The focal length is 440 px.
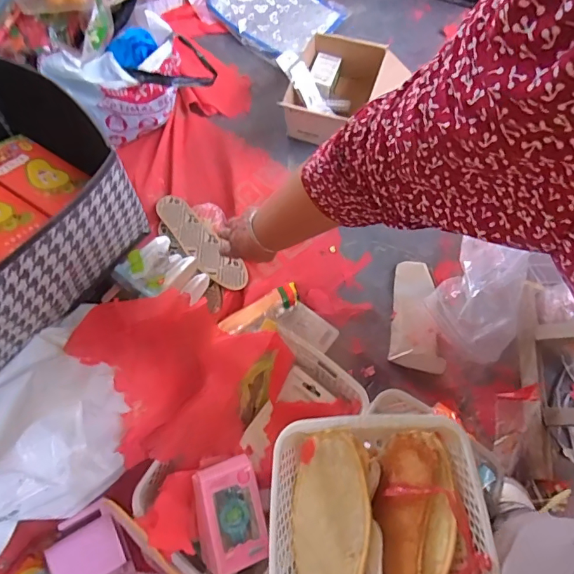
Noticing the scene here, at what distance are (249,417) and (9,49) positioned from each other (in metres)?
0.840

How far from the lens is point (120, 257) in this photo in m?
0.663

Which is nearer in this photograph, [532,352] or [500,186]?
[500,186]

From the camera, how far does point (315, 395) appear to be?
2.036 feet

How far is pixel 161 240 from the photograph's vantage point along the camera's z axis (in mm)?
692

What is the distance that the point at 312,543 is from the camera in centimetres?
47.1

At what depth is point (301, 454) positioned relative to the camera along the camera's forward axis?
49.1cm

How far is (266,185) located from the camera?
0.820 metres

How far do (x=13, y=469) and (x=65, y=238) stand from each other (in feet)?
0.836

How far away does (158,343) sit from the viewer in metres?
0.615

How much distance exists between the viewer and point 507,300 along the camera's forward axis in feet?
2.208

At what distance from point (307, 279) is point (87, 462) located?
405mm

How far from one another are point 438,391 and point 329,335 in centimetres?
18.5

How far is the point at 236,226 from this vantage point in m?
0.632

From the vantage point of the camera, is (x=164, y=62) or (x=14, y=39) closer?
(x=164, y=62)

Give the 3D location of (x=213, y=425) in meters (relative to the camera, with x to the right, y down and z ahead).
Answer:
(-0.097, 0.180, 0.601)

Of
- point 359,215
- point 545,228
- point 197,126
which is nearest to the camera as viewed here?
point 545,228

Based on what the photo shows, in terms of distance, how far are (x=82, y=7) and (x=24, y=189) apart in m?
0.429

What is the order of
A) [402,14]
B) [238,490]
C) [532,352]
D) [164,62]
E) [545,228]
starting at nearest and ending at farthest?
1. [545,228]
2. [238,490]
3. [532,352]
4. [164,62]
5. [402,14]

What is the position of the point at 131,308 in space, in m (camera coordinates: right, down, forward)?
(-0.207, 0.027, 0.599)

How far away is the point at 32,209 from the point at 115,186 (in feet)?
0.551

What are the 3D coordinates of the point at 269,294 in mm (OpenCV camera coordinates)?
(-28, 11, 725)

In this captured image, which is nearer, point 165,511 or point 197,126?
point 165,511
